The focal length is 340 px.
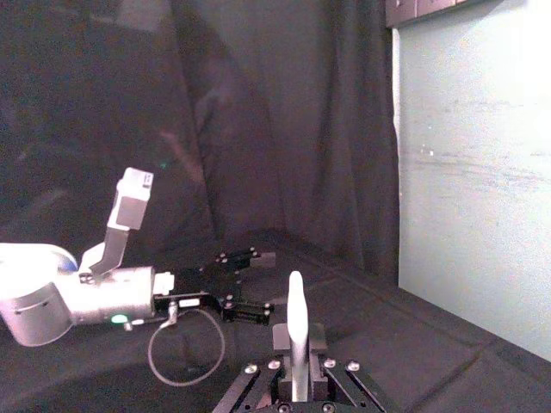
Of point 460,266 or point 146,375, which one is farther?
point 460,266

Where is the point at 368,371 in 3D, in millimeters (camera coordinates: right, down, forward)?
(114, 199, 408)

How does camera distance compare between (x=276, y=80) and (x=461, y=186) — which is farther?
(x=276, y=80)

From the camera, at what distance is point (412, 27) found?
0.78 meters

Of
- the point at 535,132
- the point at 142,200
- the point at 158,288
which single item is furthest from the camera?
the point at 535,132

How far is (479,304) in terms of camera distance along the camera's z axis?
2.549 ft

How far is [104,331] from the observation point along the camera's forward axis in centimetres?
52.6

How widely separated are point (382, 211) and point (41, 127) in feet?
2.65

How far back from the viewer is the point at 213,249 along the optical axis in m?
0.82

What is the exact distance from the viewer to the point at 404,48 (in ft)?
2.66

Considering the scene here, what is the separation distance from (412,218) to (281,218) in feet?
1.15

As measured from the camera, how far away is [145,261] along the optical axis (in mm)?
794

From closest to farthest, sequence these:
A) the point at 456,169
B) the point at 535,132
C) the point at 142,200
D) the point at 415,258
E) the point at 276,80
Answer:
1. the point at 142,200
2. the point at 535,132
3. the point at 456,169
4. the point at 276,80
5. the point at 415,258

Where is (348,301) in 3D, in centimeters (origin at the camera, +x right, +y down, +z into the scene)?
(11.9, 15.4, 55.0)

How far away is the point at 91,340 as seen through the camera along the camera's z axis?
0.51 m

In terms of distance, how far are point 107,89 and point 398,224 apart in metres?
0.77

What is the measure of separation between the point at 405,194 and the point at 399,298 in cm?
42.7

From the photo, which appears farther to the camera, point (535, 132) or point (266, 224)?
point (266, 224)

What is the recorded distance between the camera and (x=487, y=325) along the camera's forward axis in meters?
0.77

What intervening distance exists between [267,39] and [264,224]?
0.46 m

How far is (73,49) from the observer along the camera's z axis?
666mm

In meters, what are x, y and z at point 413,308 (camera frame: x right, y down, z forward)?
(0.210, 0.154, 0.512)

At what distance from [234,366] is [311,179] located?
0.57 metres
